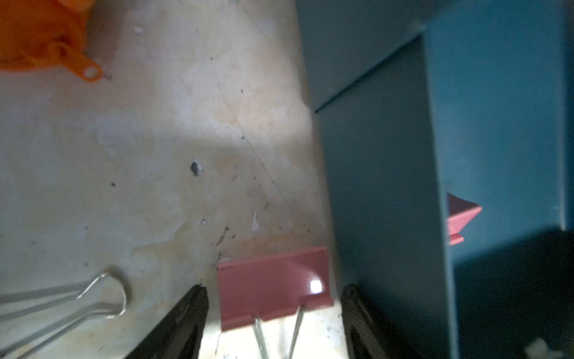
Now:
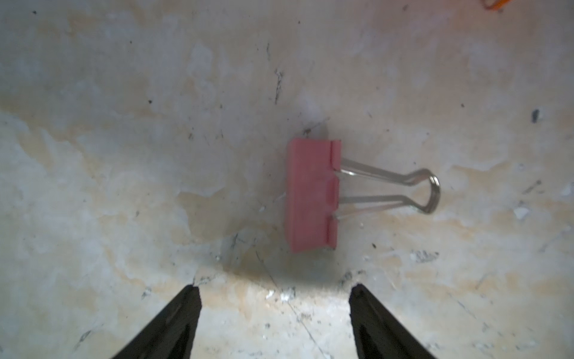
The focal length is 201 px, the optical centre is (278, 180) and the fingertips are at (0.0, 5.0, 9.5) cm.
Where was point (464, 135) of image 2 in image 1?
[130, 213]
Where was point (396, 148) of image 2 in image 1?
[53, 258]
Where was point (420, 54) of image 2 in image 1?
[34, 145]
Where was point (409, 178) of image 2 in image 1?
[89, 284]
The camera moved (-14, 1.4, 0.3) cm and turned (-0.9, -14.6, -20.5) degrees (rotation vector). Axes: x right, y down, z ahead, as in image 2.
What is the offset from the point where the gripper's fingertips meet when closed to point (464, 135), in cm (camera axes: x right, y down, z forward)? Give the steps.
Same point in image 1: (130, 213)
Lens distortion: small
With the camera's turn undone = (130, 213) rotated by (0.9, 14.6, 20.5) degrees = (196, 167)
Parallax in x = 196 - 464 = -268 px
Pixels from centre = 196 - 278 = -82 px
Depth = (focal length · move right - pixels from centre · move ahead) / parallax = (201 · (-14) - (-82) · 0.3) / (-268) = (-2814 - (-24.6)) / (-268) = -2789.4 / (-268) = 10.4 cm
Right of the camera = (x - centre x) · depth / focal length = (464 - 278) · 10.4 / 201 = 9.6 cm
Down from the camera = (y - centre y) · depth / focal length = (135 - 180) · 10.4 / 201 = -2.3 cm
Offset = (right, down, depth) - fingertips = (9.6, -2.3, 10.4) - (0.0, 5.0, 9.5) = (9.6, -7.3, 0.9) cm
Would closing now pinch that exact spot? no
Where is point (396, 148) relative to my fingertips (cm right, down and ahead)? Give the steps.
Same point in image 1: (53, 258)
Lens distortion: small
With the camera's turn undone = (53, 258) rotated by (0.9, 14.6, 20.5) degrees = (135, 181)
Parallax in x = 135 - 396 = -261 px
Pixels from centre = 135 - 278 = -143 px
Depth = (focal length · move right - pixels from centre · move ahead) / parallax = (201 · (-14) - (-143) · 0.3) / (-261) = (-2814 - (-42.9)) / (-261) = -2771.1 / (-261) = 10.6 cm
Right of the camera = (x - centre x) · depth / focal length = (396 - 278) · 10.6 / 201 = 6.2 cm
Down from the camera = (y - centre y) · depth / focal length = (148 - 180) · 10.6 / 201 = -1.7 cm
Offset = (right, down, depth) - fingertips = (6.2, -1.7, 10.6) - (0.0, 5.0, 9.5) = (6.2, -6.7, 1.1) cm
Would closing now pinch that exact spot? no
